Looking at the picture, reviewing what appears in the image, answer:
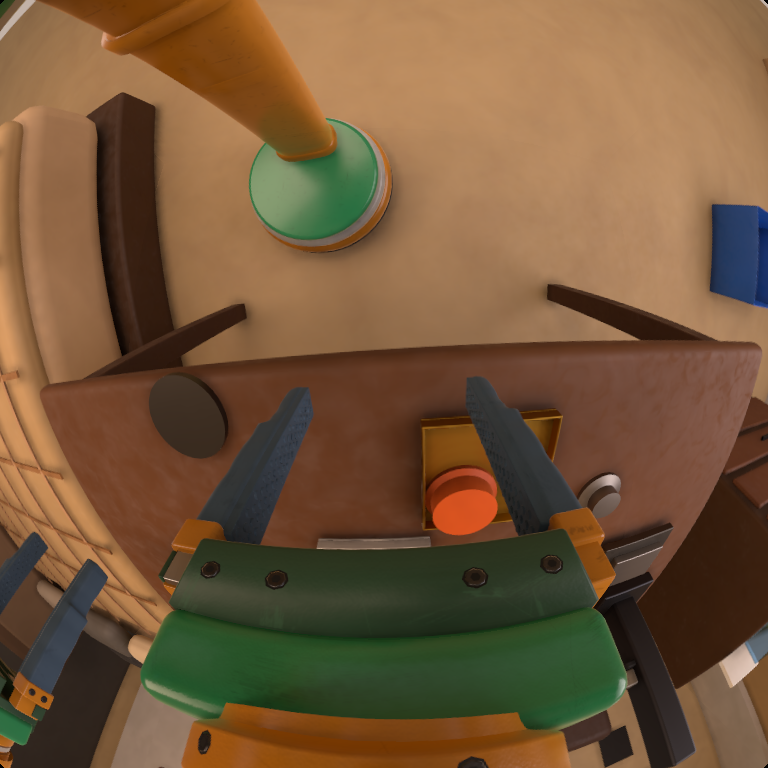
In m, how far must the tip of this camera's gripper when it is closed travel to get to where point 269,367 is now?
0.173

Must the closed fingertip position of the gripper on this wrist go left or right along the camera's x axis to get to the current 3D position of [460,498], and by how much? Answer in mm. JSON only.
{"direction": "right", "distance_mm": 72}

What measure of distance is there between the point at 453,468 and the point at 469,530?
74 millimetres

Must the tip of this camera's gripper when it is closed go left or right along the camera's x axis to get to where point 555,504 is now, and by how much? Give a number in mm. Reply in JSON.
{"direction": "right", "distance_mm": 44}

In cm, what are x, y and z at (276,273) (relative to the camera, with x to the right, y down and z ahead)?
(-35.6, -36.6, 99.6)

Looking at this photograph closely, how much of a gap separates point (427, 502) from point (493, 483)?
0.074 metres

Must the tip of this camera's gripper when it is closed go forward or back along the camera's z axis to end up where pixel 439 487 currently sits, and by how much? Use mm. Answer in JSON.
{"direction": "forward", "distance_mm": 149}

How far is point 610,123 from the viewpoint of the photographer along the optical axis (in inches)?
28.03

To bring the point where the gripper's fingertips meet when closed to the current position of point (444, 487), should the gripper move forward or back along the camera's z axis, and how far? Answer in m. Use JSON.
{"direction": "forward", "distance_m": 0.143}

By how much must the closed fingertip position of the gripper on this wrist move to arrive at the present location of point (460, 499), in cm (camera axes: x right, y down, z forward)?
(7.3, 10.6, 13.0)

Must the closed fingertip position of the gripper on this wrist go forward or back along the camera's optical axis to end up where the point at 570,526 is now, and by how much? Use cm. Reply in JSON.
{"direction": "back", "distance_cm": 10.2}

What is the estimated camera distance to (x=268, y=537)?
0.389 m

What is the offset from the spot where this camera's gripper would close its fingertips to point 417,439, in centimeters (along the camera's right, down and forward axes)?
(3.1, 4.8, 15.0)

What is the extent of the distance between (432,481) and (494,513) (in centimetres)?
7.5

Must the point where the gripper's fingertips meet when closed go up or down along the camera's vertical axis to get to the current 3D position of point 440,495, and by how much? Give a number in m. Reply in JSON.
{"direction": "down", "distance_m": 0.104}

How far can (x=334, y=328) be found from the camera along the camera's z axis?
1.069m

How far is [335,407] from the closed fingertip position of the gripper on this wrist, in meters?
0.147

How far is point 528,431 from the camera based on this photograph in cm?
11.0

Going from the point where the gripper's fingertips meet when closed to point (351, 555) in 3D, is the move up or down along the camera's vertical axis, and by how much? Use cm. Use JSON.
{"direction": "down", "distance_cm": 2.7}

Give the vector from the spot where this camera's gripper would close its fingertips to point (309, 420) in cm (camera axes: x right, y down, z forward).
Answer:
(-4.0, 1.2, -0.5)
